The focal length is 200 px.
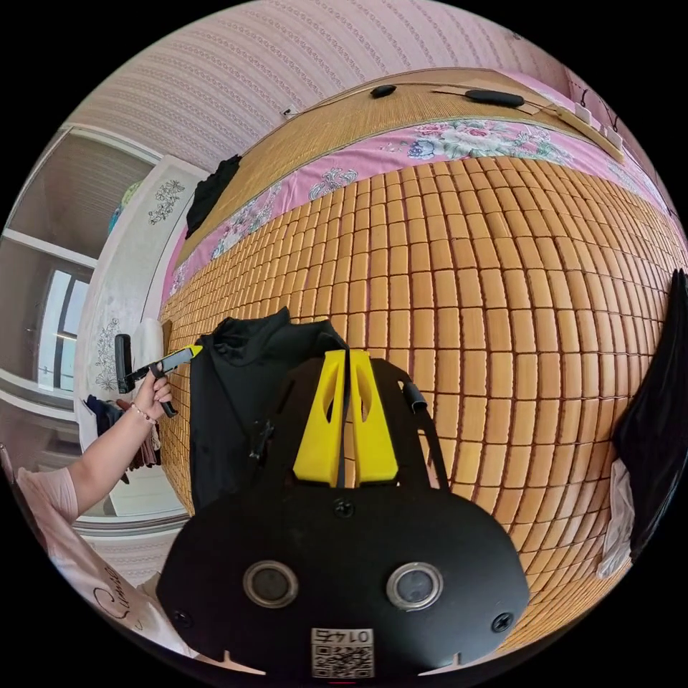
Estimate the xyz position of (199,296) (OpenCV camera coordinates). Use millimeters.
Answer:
(-476, -179, 554)

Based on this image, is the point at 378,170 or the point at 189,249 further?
the point at 189,249

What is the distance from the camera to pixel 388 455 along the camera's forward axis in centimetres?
6.2

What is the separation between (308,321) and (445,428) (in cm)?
21.4

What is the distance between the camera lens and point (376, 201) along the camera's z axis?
0.838 feet

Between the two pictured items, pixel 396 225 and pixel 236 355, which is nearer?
pixel 396 225

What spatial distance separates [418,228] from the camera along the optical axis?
21.7 cm

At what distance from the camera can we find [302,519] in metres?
0.04

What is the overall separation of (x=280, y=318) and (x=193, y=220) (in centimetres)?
132.0

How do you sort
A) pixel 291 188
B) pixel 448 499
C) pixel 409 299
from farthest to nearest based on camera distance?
pixel 291 188 > pixel 409 299 > pixel 448 499

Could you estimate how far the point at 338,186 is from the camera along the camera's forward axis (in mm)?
312

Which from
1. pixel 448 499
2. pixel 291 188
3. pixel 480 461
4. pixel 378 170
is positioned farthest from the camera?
pixel 291 188

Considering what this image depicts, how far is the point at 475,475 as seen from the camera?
0.475ft

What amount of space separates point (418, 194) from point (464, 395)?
269mm

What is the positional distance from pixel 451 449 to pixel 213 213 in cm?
130.8

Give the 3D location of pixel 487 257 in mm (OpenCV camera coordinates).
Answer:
(156, -100, 170)

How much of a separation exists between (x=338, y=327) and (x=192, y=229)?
4.579ft

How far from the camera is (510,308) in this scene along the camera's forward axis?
154 millimetres

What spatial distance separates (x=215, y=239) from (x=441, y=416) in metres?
0.89

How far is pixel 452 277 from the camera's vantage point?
18.9 cm

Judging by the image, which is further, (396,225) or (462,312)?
(396,225)

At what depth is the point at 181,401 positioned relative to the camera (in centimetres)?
50.2

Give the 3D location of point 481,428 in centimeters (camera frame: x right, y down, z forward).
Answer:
(12.9, 7.3, 15.3)
